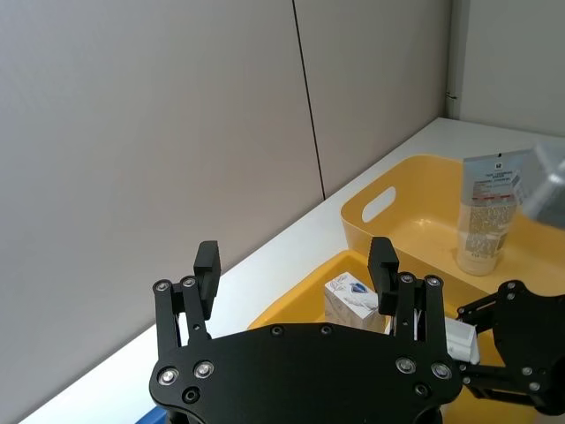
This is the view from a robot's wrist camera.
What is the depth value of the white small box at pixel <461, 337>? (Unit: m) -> ~0.236m
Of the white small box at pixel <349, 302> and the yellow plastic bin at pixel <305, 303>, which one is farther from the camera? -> the yellow plastic bin
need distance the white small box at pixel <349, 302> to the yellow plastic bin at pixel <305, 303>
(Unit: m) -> ~0.090m
